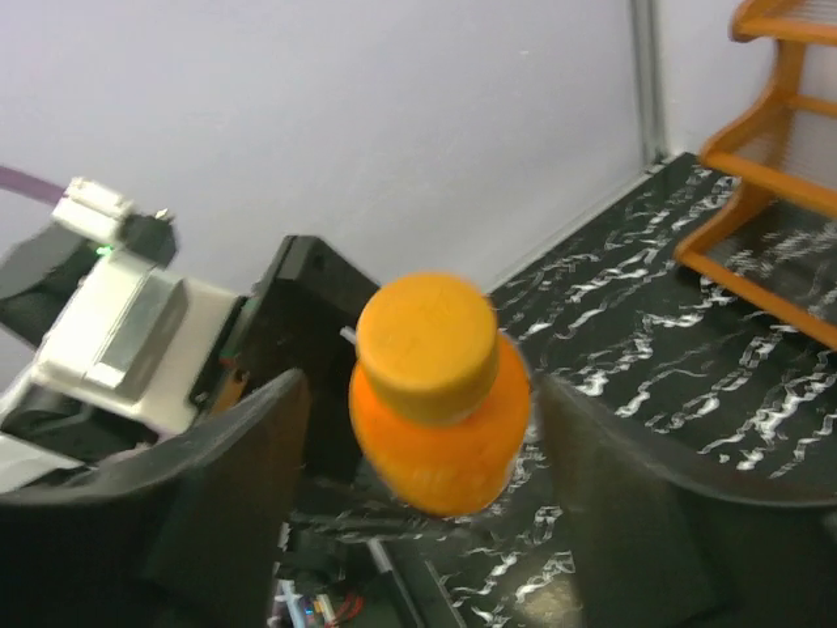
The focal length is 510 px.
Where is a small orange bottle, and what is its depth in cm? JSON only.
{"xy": [440, 406], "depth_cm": 13.5}
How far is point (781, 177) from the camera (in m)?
0.550
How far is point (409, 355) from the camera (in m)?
0.132
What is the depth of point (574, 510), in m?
0.118
